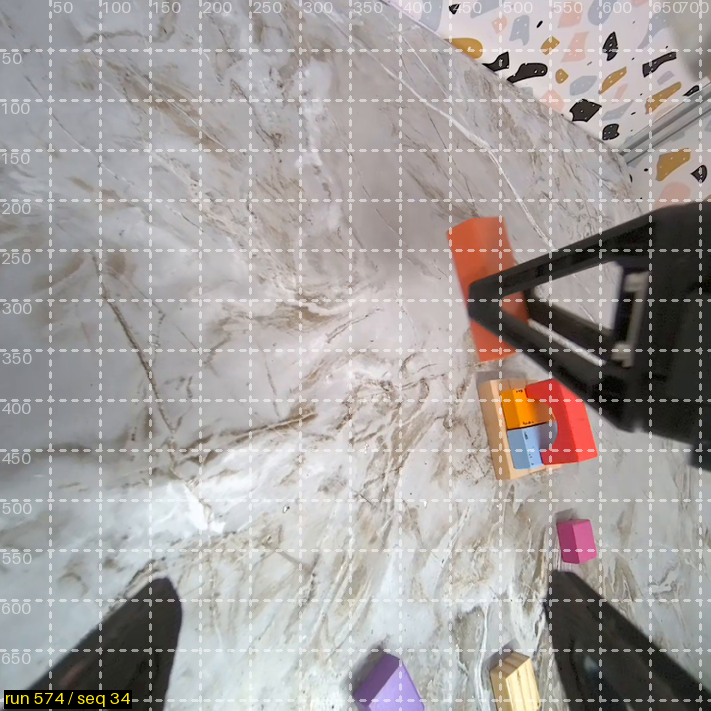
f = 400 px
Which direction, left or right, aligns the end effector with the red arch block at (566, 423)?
Right.
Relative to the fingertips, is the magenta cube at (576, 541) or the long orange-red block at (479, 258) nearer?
The long orange-red block.
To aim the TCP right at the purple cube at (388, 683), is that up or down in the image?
Down.
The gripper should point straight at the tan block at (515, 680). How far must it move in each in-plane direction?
Right by 10.2 cm, down by 20.8 cm.
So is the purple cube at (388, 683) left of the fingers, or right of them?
Right.
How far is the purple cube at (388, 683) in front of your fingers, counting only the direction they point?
6.3 cm.
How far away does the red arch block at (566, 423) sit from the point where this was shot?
29.8 cm.
